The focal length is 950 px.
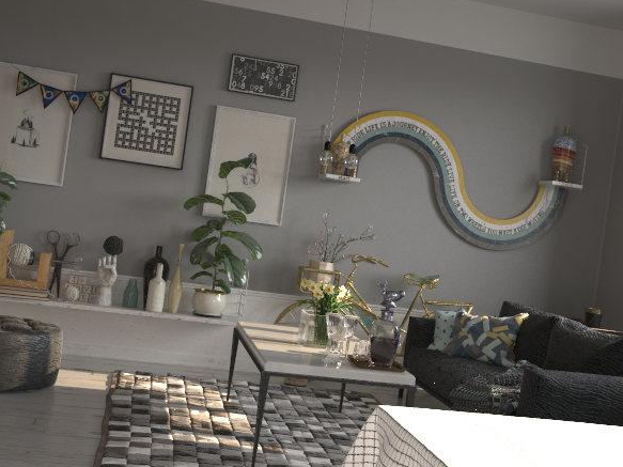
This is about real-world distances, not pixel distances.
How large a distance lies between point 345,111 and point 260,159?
2.43ft

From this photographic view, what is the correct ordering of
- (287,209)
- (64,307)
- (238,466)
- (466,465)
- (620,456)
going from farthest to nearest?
(287,209) → (64,307) → (238,466) → (620,456) → (466,465)

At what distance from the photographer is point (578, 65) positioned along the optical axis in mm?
7354

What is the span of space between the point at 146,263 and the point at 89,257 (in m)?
0.42

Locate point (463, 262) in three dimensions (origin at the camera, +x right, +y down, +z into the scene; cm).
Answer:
(117, 22, 726)

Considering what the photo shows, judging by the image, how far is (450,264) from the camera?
7241 mm

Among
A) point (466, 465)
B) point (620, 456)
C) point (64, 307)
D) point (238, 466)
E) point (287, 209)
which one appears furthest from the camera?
point (287, 209)

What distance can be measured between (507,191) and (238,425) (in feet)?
10.5

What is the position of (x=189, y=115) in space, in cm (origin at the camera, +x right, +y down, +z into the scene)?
(-87, -84, 684)

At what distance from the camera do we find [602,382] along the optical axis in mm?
4599

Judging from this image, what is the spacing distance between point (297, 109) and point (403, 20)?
1.06 m

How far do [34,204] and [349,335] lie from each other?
311 cm

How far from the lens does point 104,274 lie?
21.7 feet

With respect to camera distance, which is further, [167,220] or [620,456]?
[167,220]

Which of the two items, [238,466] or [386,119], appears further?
[386,119]

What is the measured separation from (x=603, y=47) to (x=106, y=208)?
4027 mm

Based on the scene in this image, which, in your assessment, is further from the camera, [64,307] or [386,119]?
[386,119]

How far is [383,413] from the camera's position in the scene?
2032mm

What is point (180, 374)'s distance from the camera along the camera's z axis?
652cm

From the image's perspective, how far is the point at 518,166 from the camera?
730cm

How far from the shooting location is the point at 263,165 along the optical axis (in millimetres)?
6946

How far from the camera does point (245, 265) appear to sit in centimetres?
697

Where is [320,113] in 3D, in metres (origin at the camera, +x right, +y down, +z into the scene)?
(0.07, -0.89, 7.03)
